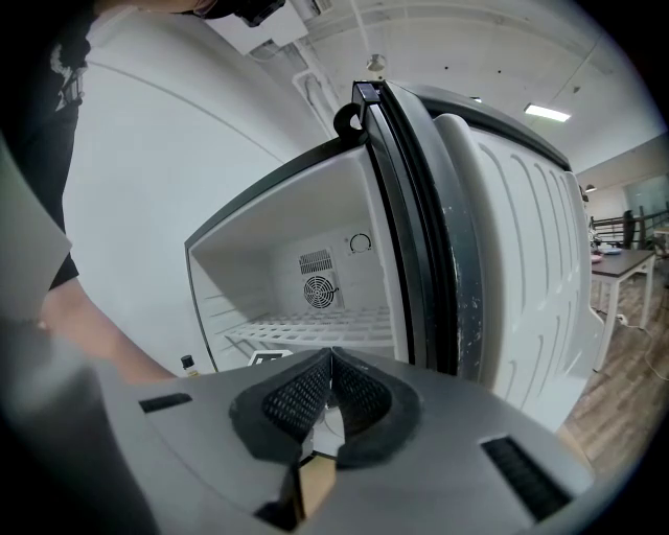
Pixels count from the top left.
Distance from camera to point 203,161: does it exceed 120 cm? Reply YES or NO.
NO
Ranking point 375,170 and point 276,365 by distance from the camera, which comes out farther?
point 375,170
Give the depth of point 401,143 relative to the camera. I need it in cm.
6.7
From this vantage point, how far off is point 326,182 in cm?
14.9
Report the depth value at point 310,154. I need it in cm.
13.3
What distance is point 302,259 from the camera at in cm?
37.8
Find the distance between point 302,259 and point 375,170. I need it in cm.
29.2
